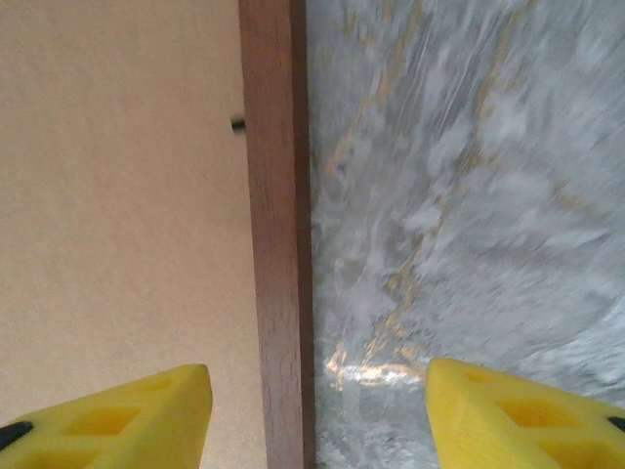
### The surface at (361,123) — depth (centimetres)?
Around 11.7 cm

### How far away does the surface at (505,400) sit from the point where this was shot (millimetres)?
Around 70 mm

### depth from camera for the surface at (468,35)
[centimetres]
Around 10.4 cm

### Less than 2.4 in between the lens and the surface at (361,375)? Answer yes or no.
No

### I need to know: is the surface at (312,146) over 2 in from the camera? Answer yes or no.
Yes

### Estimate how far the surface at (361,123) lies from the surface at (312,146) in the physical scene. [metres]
Around 0.017 m

